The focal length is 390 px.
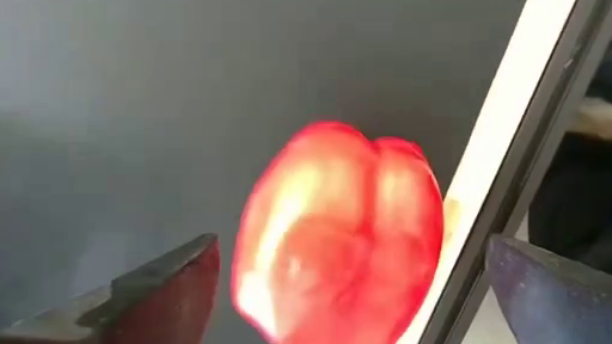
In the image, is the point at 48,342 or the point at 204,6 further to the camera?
the point at 204,6

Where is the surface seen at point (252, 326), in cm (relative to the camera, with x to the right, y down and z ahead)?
(-3.1, 8.9, 22.2)

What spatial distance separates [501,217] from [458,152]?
0.042m

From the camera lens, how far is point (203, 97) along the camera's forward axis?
19.2 centimetres

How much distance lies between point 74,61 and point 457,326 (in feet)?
0.792

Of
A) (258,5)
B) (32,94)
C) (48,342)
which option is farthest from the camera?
(32,94)

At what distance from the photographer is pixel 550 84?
0.176 m

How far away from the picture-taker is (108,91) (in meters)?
0.197

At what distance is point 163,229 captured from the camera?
212 mm

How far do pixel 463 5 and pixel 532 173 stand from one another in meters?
0.086

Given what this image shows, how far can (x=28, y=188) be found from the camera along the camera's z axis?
0.708ft

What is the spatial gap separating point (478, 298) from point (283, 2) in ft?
0.585

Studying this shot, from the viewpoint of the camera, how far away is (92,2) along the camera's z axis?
18.7 centimetres

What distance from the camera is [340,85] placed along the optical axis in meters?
0.183

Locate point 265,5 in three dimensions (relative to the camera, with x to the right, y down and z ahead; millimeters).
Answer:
(-18, -76, 178)

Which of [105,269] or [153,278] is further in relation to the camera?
[105,269]

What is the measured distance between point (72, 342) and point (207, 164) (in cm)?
15.0

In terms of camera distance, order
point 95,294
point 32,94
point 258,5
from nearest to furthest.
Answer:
point 95,294
point 258,5
point 32,94

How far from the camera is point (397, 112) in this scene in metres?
0.183

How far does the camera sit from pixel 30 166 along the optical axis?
21.2cm

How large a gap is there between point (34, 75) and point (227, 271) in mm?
140

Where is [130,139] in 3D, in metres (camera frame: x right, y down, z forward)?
(-0.090, -0.017, 0.201)
